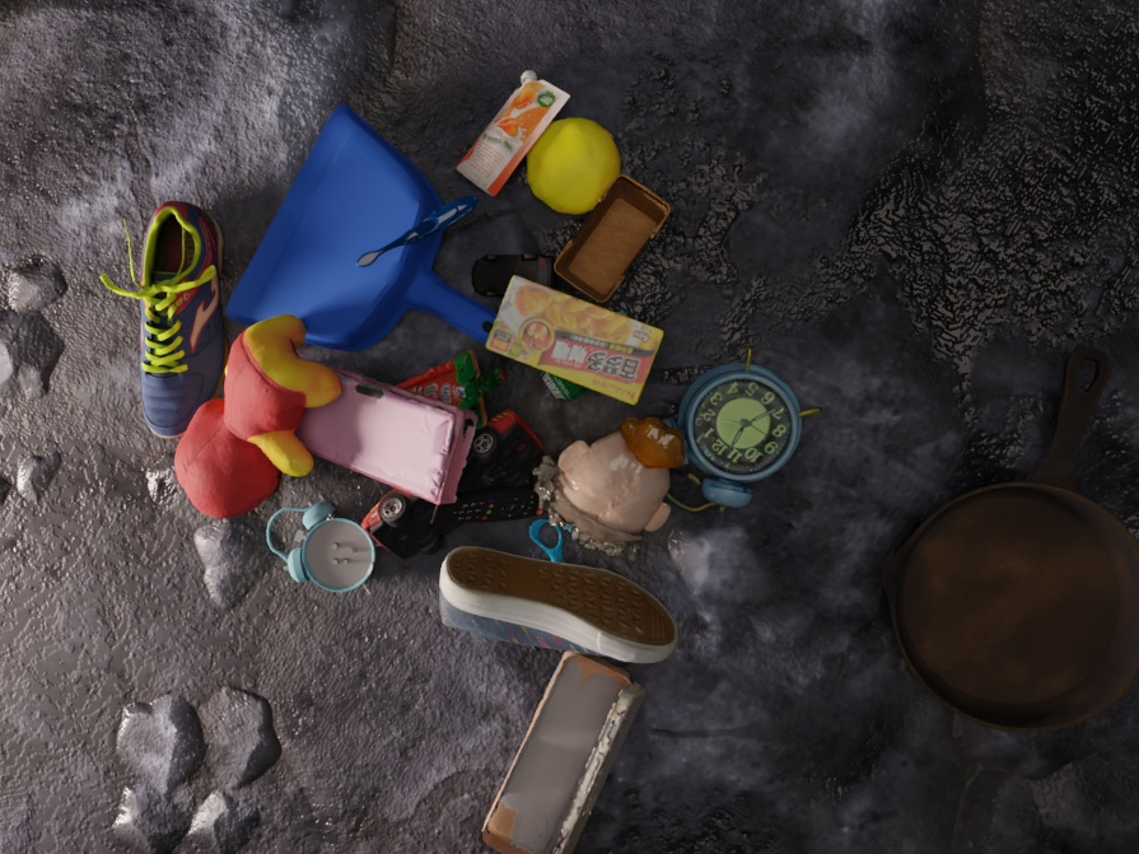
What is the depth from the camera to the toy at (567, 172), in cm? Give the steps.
Edges: (602, 125), (543, 202)
Physical size across the line of sight ≈ 9.5 cm
Size in the image = √((602 − 543)² + (202 − 125)²) = 97 px
Focal length ≈ 1170 px
Depth = focal length × physical size ÷ size in the image = 1170 × 9.5 ÷ 97 = 114.6 cm
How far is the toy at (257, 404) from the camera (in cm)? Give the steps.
Edges: (301, 320), (198, 511)
Physical size across the line of sight ≈ 21.2 cm
Size in the image = √((301 − 198)² + (511 − 320)²) = 217 px
Depth = focal length × physical size ÷ size in the image = 1170 × 21.2 ÷ 217 = 114.3 cm
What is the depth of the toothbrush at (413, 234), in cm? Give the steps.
Edges: (361, 267), (476, 198)
Physical size across the line of sight ≈ 12.9 cm
Size in the image = √((476 − 361)² + (267 − 198)²) = 134 px
Depth = focal length × physical size ÷ size in the image = 1170 × 12.9 ÷ 134 = 112.6 cm
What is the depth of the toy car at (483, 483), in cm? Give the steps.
Edges: (384, 548), (537, 436)
Physical size across the line of sight ≈ 18.7 cm
Size in the image = √((537 − 384)² + (548 − 436)²) = 190 px
Depth = focal length × physical size ÷ size in the image = 1170 × 18.7 ÷ 190 = 115.2 cm
